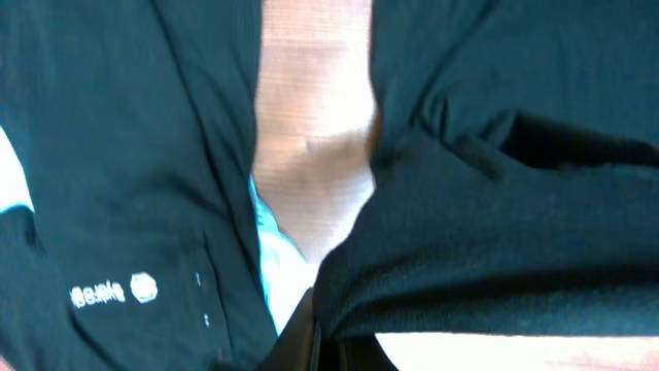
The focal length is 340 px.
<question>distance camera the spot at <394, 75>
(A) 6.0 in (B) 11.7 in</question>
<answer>(B) 11.7 in</answer>
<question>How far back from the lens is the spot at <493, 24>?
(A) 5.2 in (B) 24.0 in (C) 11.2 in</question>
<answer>(C) 11.2 in</answer>
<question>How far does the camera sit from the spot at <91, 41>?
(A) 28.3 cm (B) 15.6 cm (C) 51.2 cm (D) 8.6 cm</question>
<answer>(A) 28.3 cm</answer>
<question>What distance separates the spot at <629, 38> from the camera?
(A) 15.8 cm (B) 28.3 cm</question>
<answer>(B) 28.3 cm</answer>
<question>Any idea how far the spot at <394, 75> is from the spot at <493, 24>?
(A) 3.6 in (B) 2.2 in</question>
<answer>(A) 3.6 in</answer>
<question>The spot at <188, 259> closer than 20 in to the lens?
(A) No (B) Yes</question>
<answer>(B) Yes</answer>
